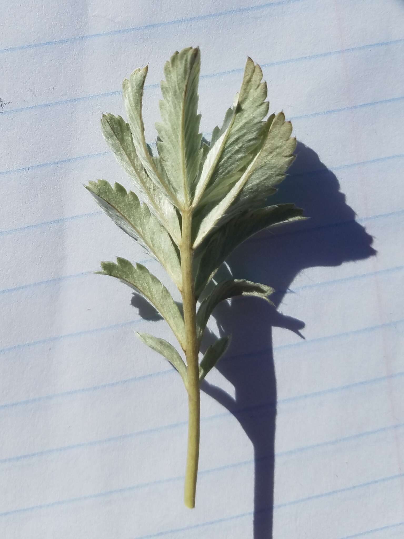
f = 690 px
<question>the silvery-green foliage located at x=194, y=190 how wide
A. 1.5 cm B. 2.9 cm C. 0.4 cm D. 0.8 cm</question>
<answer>B. 2.9 cm</answer>
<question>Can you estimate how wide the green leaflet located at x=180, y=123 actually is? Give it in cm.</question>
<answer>0.6 cm.</answer>
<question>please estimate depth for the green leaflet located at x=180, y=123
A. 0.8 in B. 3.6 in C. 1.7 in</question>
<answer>B. 3.6 in</answer>
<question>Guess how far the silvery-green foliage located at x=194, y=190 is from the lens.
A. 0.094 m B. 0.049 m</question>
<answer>A. 0.094 m</answer>
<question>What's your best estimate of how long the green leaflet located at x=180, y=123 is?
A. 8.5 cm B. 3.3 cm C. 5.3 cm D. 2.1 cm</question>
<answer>D. 2.1 cm</answer>
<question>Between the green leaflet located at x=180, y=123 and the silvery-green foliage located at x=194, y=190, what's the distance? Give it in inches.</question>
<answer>0.4 in.</answer>
